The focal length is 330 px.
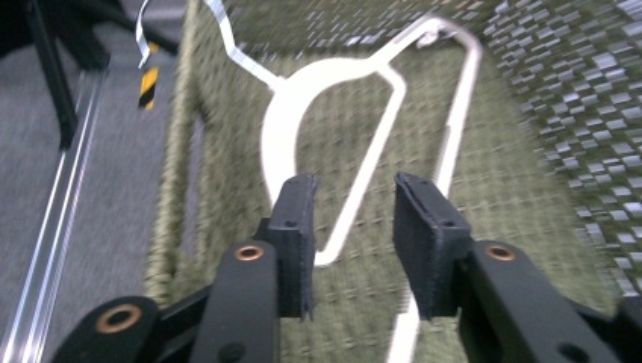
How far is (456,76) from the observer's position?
1.004 ft

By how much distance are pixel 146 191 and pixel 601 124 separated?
3.633 feet

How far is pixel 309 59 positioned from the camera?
0.313 metres

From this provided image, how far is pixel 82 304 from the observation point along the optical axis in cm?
88.1

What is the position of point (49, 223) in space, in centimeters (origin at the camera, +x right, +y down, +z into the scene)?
(-82.2, 12.5, 98.4)

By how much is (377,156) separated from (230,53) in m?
0.160

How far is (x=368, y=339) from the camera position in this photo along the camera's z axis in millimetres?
204

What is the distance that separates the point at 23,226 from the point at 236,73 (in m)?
1.080

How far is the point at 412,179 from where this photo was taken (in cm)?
10.4

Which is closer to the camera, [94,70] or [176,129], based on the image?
[176,129]

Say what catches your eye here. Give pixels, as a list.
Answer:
- hanger [292, 114]

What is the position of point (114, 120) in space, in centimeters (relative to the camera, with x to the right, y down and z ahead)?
(-74.2, -22.1, 117.0)

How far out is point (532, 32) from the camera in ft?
0.881

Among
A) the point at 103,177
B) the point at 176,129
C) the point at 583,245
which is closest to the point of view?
the point at 176,129

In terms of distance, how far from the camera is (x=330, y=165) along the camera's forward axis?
26.0 cm

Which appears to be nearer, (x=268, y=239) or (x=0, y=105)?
(x=268, y=239)

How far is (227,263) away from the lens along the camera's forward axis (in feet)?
0.223

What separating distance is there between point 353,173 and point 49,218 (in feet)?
3.712
